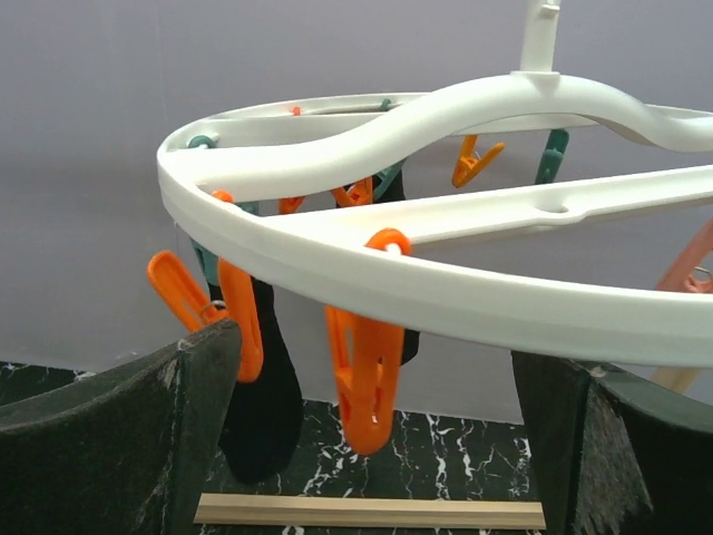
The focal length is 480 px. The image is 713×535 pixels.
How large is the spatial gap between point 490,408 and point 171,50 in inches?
21.47

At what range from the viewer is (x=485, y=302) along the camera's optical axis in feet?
0.339

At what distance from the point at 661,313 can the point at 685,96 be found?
39.8cm

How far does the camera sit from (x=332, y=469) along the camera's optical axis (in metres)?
0.572

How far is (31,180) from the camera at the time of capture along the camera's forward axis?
0.512m

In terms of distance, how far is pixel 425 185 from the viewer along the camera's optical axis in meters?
0.469

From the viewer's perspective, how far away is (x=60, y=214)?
532 mm

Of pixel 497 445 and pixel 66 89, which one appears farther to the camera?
pixel 497 445

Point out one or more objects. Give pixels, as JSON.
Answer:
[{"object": "orange clothespin", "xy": [241, 318]}, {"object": "hanger", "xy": [505, 307]}]

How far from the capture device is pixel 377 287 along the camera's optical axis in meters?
0.111

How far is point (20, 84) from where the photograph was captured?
17.99 inches

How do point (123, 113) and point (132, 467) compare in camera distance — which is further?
point (123, 113)

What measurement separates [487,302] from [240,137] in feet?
0.574

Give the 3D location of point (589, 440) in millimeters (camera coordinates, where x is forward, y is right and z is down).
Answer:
(86, 44, 32)

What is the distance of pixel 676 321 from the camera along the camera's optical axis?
9.6 cm

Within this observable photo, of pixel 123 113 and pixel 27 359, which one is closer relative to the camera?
pixel 123 113

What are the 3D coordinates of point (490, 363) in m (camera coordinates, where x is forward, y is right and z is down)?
(0.591, 0.168, 0.121)

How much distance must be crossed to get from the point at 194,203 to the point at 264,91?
32.3 centimetres
